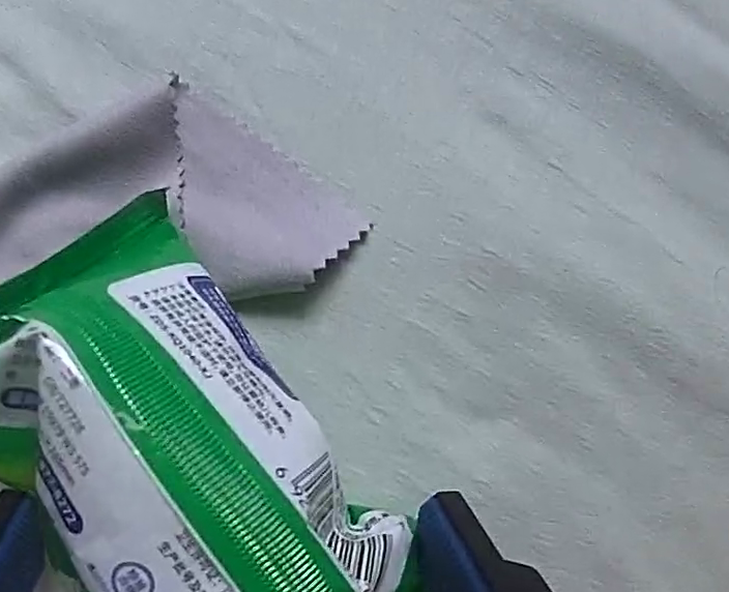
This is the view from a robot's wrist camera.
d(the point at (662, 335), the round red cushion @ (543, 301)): Not visible
